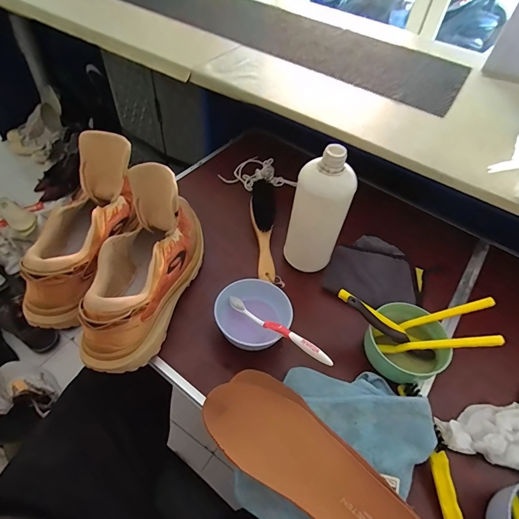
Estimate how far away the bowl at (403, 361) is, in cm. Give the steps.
Edge pixels: (363, 350), (453, 350)
Actual span across the line of sight ≈ 13.0 cm
Span in pixels = 453 - 363 = 90 px
Focal length ≈ 340 px
Distance = focal length × actual span / span in pixels = 340 × 13.0 / 90 = 49.1 cm
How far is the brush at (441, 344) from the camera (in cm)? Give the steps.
Edge pixels: (378, 348), (504, 339)
Actual span across the line of sight ≈ 17.8 cm
Span in pixels = √((504 - 378)² + (348 - 339)²) = 126 px
Distance = focal length × actual span / span in pixels = 340 × 17.8 / 126 = 48.0 cm
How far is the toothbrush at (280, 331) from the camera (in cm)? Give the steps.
Edge pixels: (229, 300), (333, 364)
Actual span across the line of sight ≈ 17.3 cm
Span in pixels = √((333 - 229)² + (364 - 300)²) = 122 px
Distance = focal length × actual span / span in pixels = 340 × 17.3 / 122 = 48.2 cm
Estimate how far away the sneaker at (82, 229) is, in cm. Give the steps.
Edge pixels: (124, 136), (35, 326)
Actual span across the line of sight ≈ 32.4 cm
Span in pixels = √((124 - 35)² + (326 - 136)²) = 210 px
Distance = focal length × actual span / span in pixels = 340 × 32.4 / 210 = 52.5 cm
